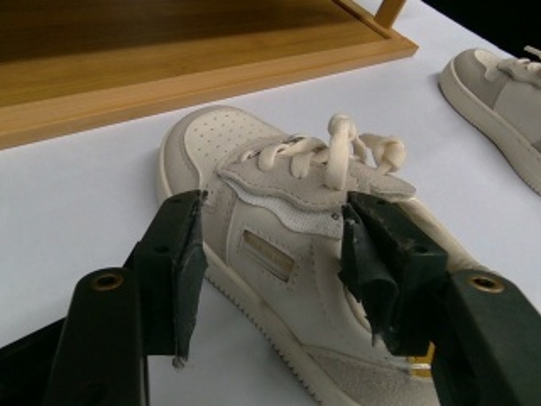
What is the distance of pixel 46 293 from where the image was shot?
0.139 meters

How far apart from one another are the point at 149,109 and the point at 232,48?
4.13 inches

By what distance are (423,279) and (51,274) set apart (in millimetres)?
139

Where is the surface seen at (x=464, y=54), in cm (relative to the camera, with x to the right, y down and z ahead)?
(16.8, -12.9, 33.1)

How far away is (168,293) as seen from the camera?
7.1 cm

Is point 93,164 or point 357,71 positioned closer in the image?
point 93,164

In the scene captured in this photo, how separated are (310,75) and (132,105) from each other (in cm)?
14.9

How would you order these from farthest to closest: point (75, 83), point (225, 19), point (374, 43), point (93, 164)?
1. point (374, 43)
2. point (225, 19)
3. point (75, 83)
4. point (93, 164)

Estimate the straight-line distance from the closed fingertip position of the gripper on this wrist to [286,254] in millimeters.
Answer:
10

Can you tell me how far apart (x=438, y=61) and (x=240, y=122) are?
1.000 ft

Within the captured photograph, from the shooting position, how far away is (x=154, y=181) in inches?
7.43

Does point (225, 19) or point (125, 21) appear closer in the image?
point (125, 21)

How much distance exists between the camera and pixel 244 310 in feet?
0.503

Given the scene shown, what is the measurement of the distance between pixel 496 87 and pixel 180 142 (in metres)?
0.269

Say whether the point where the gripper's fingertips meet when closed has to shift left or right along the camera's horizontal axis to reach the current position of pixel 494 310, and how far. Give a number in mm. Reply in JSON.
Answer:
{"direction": "right", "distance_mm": 37}

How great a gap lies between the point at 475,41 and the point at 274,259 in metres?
0.475

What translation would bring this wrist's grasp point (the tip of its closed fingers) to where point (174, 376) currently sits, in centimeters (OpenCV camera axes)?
(-3.7, 5.8, 2.1)

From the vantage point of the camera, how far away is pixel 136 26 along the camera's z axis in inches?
10.52

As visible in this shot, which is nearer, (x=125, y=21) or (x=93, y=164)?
(x=93, y=164)

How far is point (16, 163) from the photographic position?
170mm

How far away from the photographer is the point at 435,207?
24.3 cm

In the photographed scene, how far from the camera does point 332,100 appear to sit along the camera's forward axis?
0.943ft

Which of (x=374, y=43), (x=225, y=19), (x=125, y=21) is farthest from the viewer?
(x=374, y=43)

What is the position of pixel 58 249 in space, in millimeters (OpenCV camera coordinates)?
(-91, 20, 151)

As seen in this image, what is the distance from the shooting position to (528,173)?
288mm

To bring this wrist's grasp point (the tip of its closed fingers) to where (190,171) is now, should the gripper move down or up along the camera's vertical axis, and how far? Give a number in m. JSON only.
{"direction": "up", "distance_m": 0.021}

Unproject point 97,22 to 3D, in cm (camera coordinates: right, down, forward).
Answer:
(-12.6, -13.1, 25.6)
